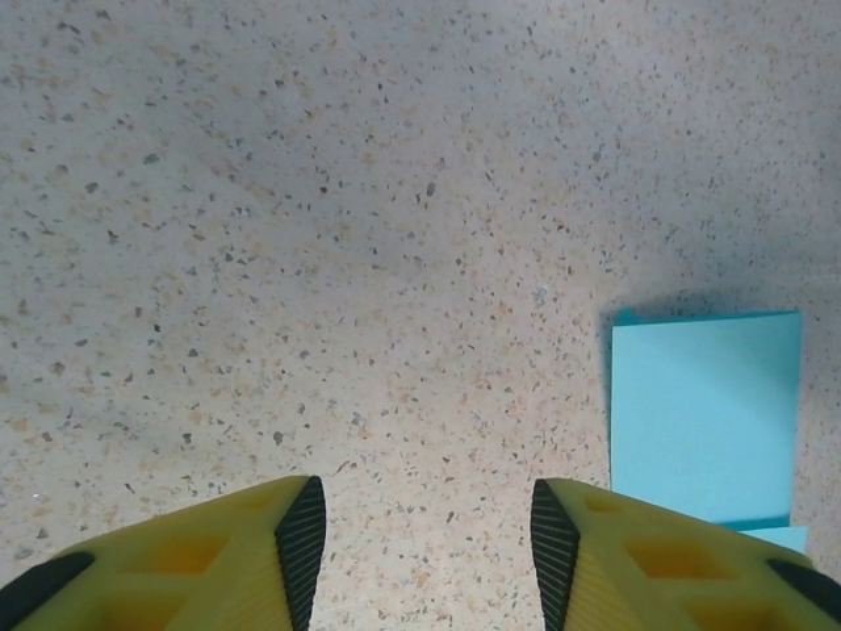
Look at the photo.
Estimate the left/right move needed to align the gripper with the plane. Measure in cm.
right: 12.8 centimeters
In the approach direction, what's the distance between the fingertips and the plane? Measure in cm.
12.3 centimeters
